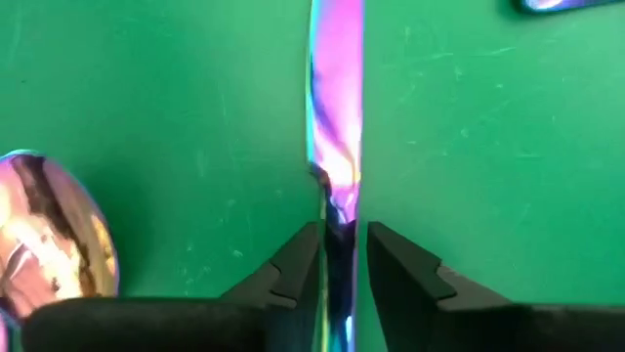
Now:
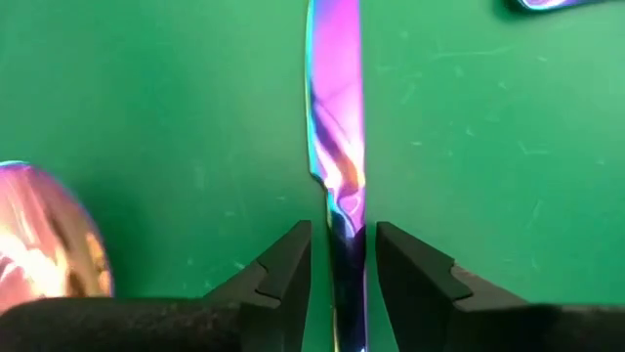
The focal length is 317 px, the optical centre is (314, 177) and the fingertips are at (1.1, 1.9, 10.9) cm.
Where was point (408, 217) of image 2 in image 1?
[400, 214]
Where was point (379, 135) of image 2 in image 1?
[376, 134]
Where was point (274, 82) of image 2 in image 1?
[276, 77]
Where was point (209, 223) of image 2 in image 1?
[208, 211]
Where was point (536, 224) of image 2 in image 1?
[525, 225]
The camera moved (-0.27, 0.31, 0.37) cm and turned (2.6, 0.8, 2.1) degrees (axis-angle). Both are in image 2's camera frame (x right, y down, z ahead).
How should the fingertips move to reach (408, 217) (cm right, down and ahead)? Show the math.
In image 1: (400, 214)
Lens distortion: small
With the camera's turn undone = (400, 214) rotated by (-2.6, -0.8, -2.1) degrees = (397, 225)
Parallax in x = 397 - 408 = -11 px
Pixels from centre = 397 - 314 = 83 px
Depth = (focal length × move right - pixels from centre × move ahead) / parallax = (317 × (-0.27) - 83 × 0.37) / (-11) = (-85.59 - 30.71) / (-11) = -116.3 / (-11) = 10.6 cm
Right of the camera = (x - centre x) × depth / focal length = (408 - 314) × 10.6 / 317 = 3.1 cm
Down from the camera = (y - centre y) × depth / focal length = (217 - 177) × 10.6 / 317 = 1.3 cm
Offset = (right, down, depth) - fingertips = (3.1, 1.3, 10.6) - (1.1, 1.9, 10.9) = (2.0, -0.6, -0.3) cm
Between the fingers? maybe
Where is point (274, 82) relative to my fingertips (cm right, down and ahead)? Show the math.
In image 1: (276, 77)
Lens distortion: small
With the camera's turn undone = (276, 77) rotated by (-2.6, -0.8, -2.1) degrees = (269, 94)
Parallax in y = 94 - 82 = 12 px
Pixels from centre = 94 - 177 = -83 px
Depth = (focal length × move down - pixels from centre × move ahead) / parallax = (317 × 0.31 - (-83) × 0.37) / 12 = (98.27 - (-30.71)) / 12 = 128.98 / 12 = 10.7 cm
Right of the camera = (x - centre x) × depth / focal length = (274 - 314) × 10.7 / 317 = -1.4 cm
Down from the camera = (y - centre y) × depth / focal length = (82 - 177) × 10.7 / 317 = -3.2 cm
Offset = (right, down, depth) - fingertips = (-1.4, -3.2, 10.7) - (1.1, 1.9, 10.9) = (-2.5, -5.1, -0.2) cm
Between the fingers? no
